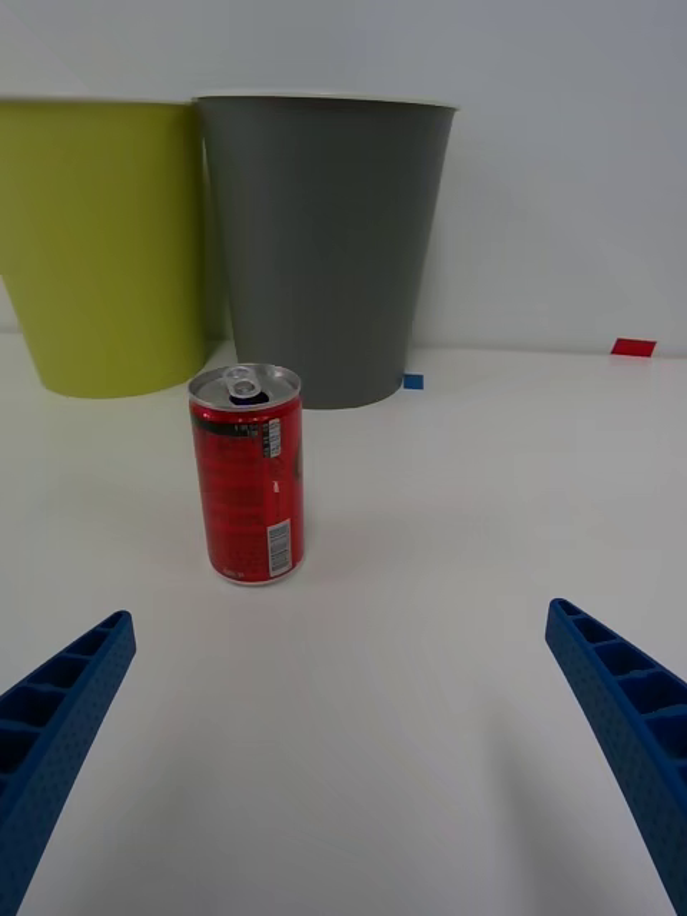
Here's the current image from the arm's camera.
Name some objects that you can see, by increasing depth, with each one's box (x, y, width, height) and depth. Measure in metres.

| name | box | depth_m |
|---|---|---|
| red soda can | [189, 364, 114, 220] | 0.242 |
| gray bin | [198, 94, 257, 314] | 0.390 |
| yellow-green bin | [0, 99, 205, 299] | 0.420 |

